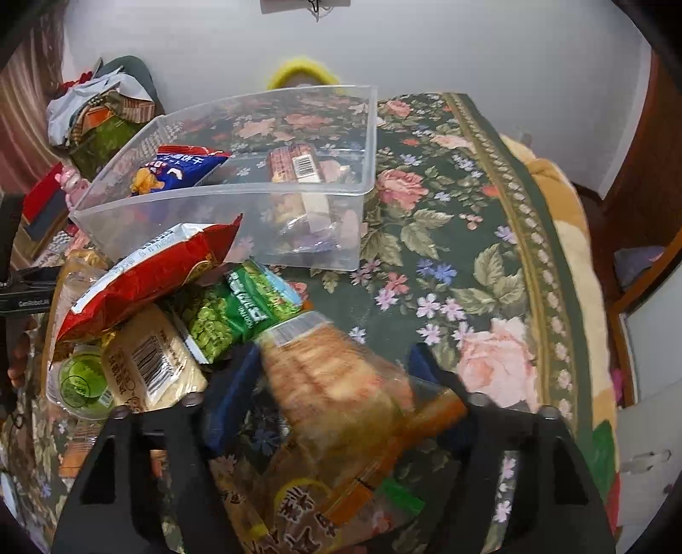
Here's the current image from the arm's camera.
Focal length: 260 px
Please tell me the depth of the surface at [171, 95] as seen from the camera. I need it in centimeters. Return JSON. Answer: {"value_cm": 102.8}
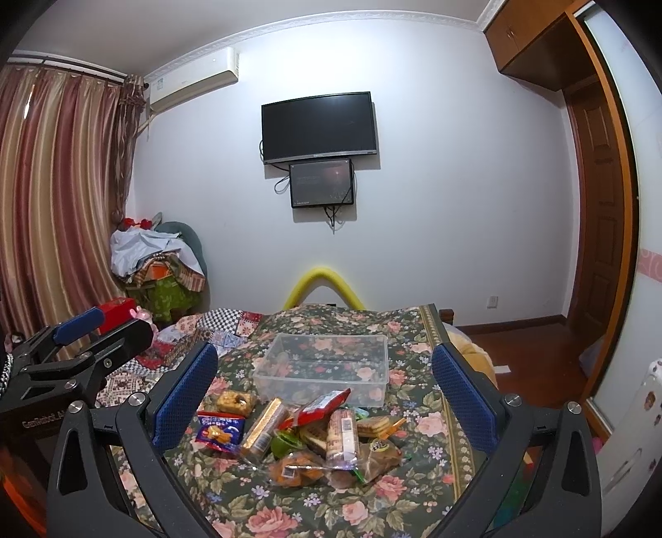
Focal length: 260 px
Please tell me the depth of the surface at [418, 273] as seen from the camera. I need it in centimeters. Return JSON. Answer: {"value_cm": 163.1}
